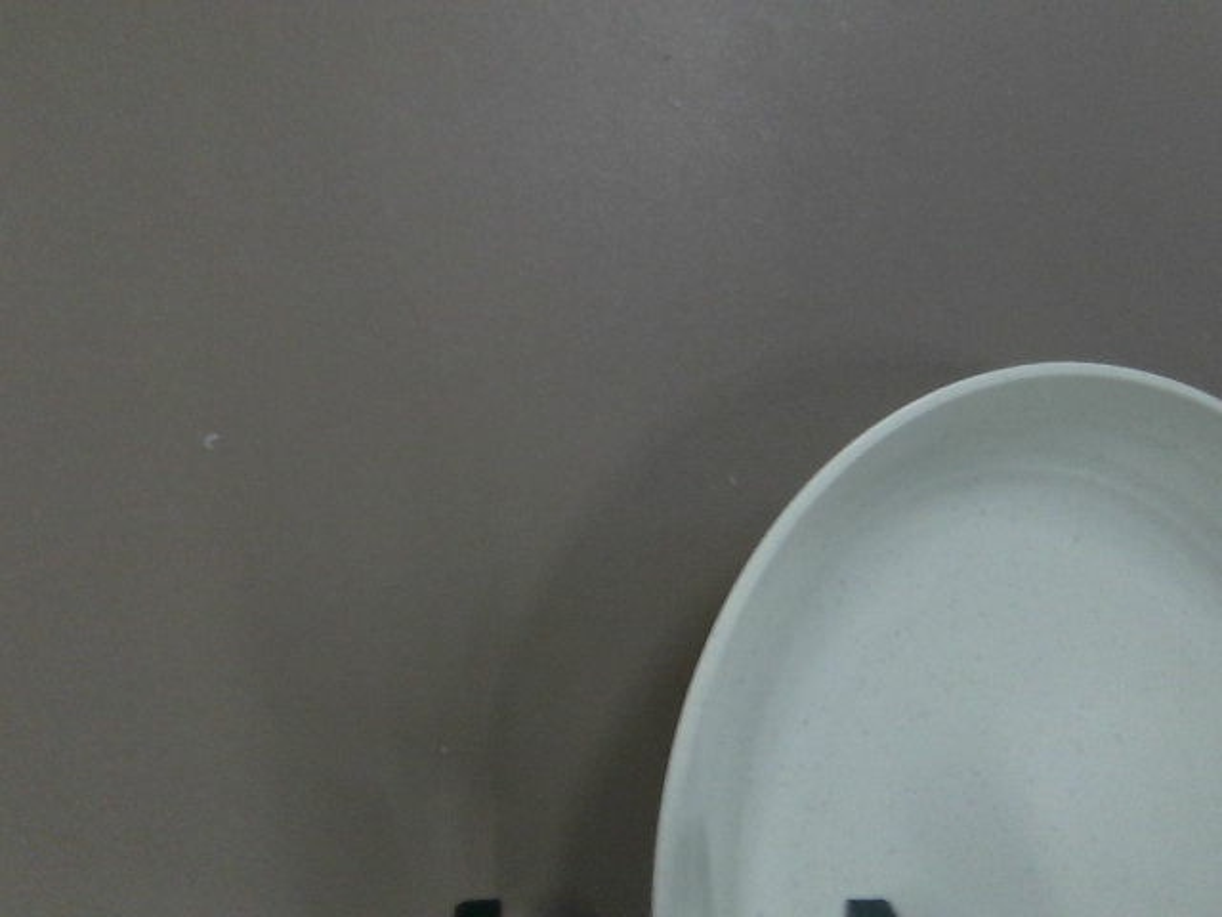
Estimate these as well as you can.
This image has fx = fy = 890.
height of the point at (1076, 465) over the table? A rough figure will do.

15 millimeters

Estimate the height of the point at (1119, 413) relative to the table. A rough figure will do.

25 millimeters

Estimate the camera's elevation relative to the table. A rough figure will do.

169 millimeters

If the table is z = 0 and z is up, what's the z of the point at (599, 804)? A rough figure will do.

0 millimeters

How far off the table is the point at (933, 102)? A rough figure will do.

0 millimeters

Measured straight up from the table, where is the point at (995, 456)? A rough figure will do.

16 millimeters

